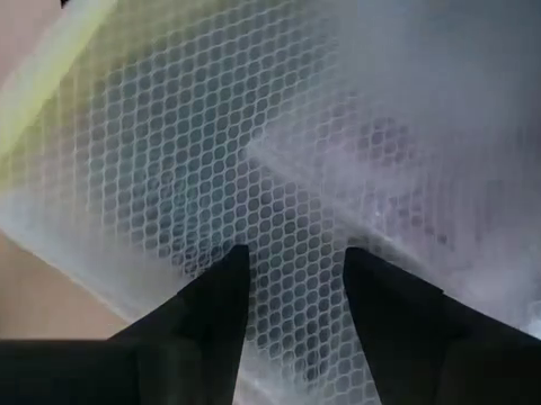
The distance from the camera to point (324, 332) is one hundred nine millimetres.
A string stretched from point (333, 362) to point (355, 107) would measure eighty millimetres.
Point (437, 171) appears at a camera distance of one hundred sixteen millimetres.
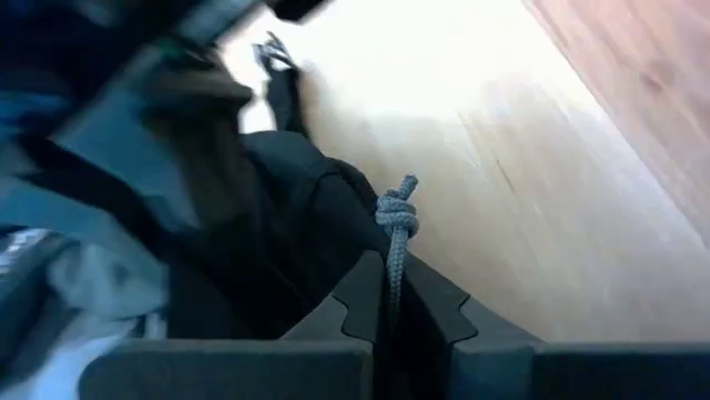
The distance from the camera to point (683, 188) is one hundred seven millimetres.
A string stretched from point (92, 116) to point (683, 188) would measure one hundred sixty-eight millimetres.
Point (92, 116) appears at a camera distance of ninety-two millimetres.
